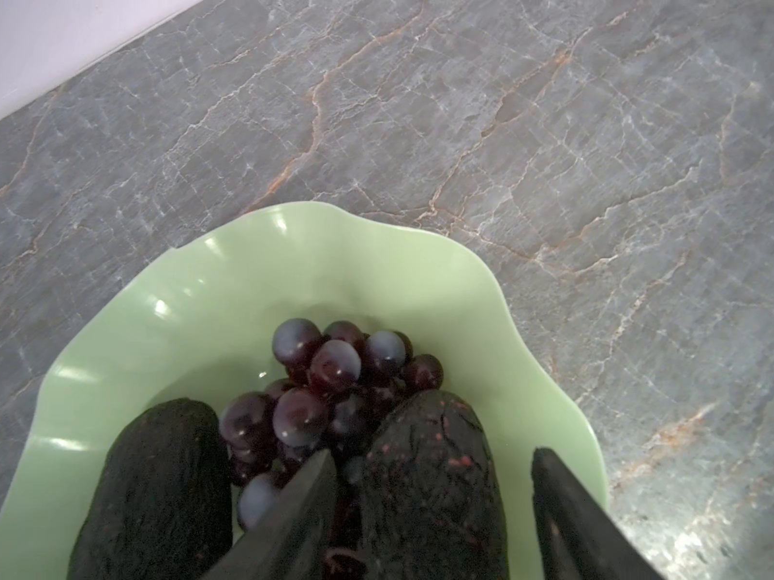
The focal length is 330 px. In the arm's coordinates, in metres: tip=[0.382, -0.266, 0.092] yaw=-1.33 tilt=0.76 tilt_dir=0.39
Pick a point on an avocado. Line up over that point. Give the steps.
Avocado: pixel (156, 530)
Spot straight below the gripper: (422, 472)
Gap right in the picture ≈ -0.101 m
Gap up in the picture ≈ -0.024 m
Picture right, in the arm's axes = (cos(yaw), sin(yaw)) = (cos(-1.33), sin(-1.33)) = (0.238, -0.971)
Picture up, in the arm's axes = (-sin(yaw), cos(yaw)) = (0.971, 0.238)
Move = gap right · picture right + gap up · picture up = -0.101 · (0.238, -0.971) + (-0.024) · (0.971, 0.238) = (-0.047, 0.092) m
Target = tip + move = (0.382, -0.266) + (-0.047, 0.092) = (0.335, -0.174) m
Length of the move = √((-0.047)² + 0.092²) = 0.103 m
Lined up already (within 0.02 m)? 0.103 ≥ 0.02, so no
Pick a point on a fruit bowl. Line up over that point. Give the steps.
Fruit bowl: pixel (179, 337)
Spot straight below the gripper: (422, 472)
Gap right in the picture ≈ -0.118 m
Gap up in the picture ≈ 0.044 m
Picture right, in the arm's axes = (cos(yaw), sin(yaw)) = (cos(-1.33), sin(-1.33)) = (0.238, -0.971)
Picture up, in the arm's axes = (-sin(yaw), cos(yaw)) = (0.971, 0.238)
Move = gap right · picture right + gap up · picture up = -0.118 · (0.238, -0.971) + 0.044 · (0.971, 0.238) = (0.015, 0.125) m
Target = tip + move = (0.382, -0.266) + (0.015, 0.125) = (0.397, -0.141) m
Length of the move = √(0.015² + 0.125²) = 0.126 m
Lined up already (within 0.02 m)? 0.126 ≥ 0.02, so no
